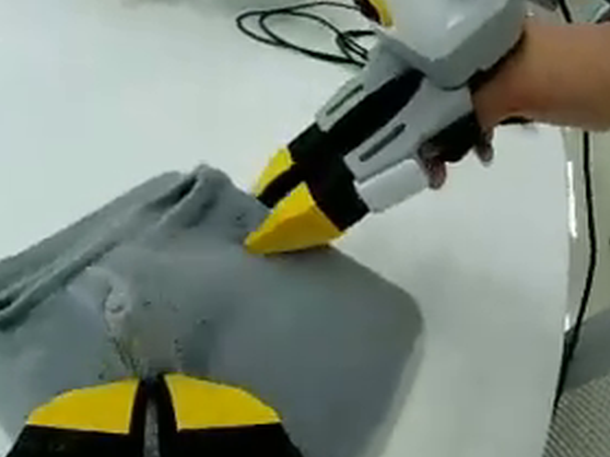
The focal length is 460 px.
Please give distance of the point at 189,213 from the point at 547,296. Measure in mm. 286 millimeters.
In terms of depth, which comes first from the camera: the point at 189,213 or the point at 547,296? The point at 189,213.
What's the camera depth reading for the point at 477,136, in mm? 208 millimeters.
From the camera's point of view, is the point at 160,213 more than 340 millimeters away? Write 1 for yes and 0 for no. 0
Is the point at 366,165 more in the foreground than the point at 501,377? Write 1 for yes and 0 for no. 1
